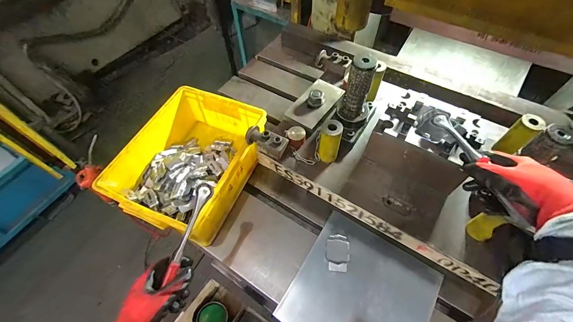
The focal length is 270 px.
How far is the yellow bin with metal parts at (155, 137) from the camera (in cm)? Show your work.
Endpoints: (221, 95), (148, 223)
Real size ≈ 36.5 cm
Size in pixels = √((221 − 148)² + (223 − 95)²) = 147 px
Depth = focal length × real size / size in pixels = 270 × 36.5 / 147 = 67.0 cm
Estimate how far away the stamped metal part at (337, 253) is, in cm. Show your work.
Endpoints: (337, 234), (337, 272)
Real size ≈ 8.3 cm
Size in pixels = 272 − 234 = 38 px
Depth = focal length × real size / size in pixels = 270 × 8.3 / 38 = 59.0 cm
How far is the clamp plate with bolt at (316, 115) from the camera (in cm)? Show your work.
Endpoints: (330, 83), (295, 125)
Real size ≈ 12.9 cm
Size in pixels = √((330 − 295)² + (125 − 83)²) = 55 px
Depth = focal length × real size / size in pixels = 270 × 12.9 / 55 = 63.3 cm
